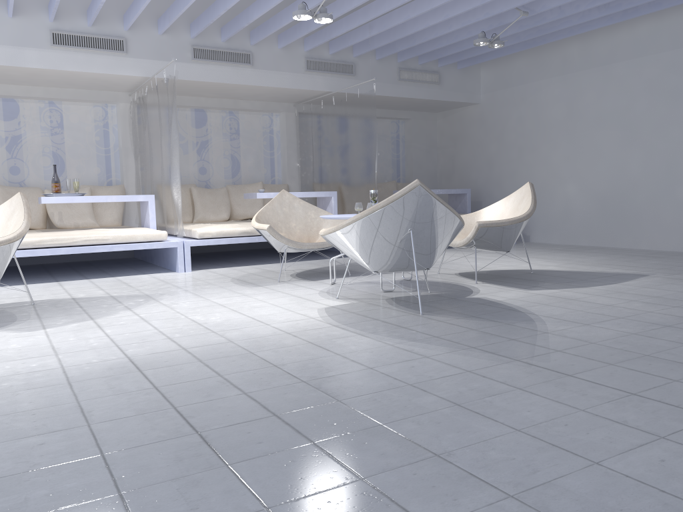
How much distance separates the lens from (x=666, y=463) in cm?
144

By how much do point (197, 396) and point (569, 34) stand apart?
21.2 ft

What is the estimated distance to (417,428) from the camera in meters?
1.70

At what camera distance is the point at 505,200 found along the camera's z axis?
500cm

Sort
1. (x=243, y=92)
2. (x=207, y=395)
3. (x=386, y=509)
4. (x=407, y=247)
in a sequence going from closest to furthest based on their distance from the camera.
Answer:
(x=386, y=509) < (x=207, y=395) < (x=407, y=247) < (x=243, y=92)

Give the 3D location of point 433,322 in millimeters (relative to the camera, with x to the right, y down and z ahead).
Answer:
(483, 350, 3117)

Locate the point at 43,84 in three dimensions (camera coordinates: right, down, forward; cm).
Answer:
(-329, -190, 654)

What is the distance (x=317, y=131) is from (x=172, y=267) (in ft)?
9.64

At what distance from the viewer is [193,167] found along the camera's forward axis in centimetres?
781

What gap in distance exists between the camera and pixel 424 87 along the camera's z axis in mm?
8166

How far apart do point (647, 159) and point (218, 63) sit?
492 centimetres

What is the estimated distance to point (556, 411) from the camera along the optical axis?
1800 millimetres

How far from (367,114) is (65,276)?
3.60m

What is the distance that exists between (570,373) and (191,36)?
570cm

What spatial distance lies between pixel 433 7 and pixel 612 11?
1.88 meters

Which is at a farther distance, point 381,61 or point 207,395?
point 381,61

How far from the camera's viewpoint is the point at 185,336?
2939 millimetres

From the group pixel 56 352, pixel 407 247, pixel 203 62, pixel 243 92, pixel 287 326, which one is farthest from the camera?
pixel 243 92

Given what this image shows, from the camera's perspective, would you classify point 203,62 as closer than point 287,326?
No

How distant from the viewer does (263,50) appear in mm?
6930

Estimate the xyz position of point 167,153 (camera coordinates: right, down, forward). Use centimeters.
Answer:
(-175, -103, 593)

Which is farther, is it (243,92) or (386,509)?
(243,92)

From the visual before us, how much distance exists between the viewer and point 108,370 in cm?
237
